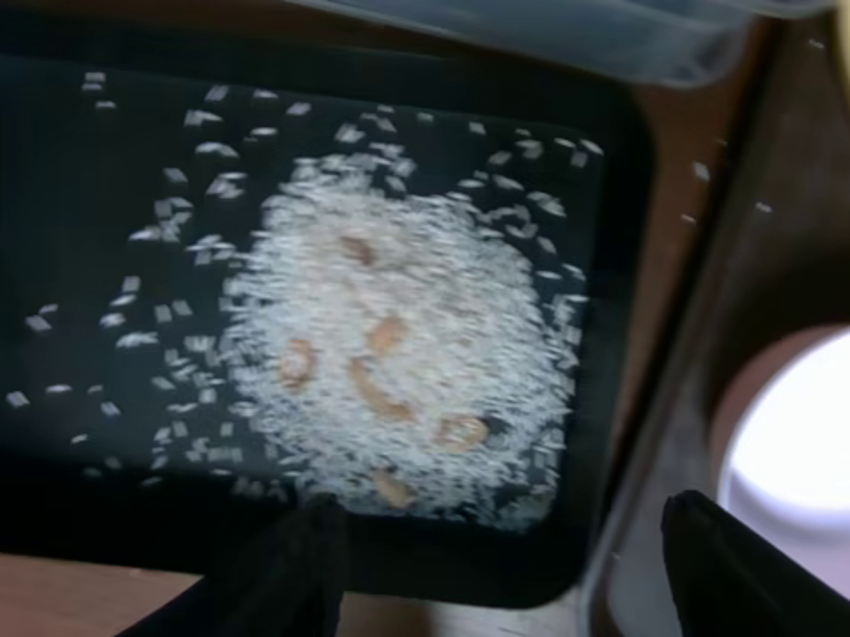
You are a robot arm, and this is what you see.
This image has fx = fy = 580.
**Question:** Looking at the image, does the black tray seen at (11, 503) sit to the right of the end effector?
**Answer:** no

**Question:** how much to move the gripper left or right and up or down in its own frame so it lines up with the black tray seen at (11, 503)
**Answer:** Go 207 mm to the left and 104 mm down.

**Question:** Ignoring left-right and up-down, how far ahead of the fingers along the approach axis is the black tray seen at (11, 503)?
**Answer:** Estimated 111 mm.

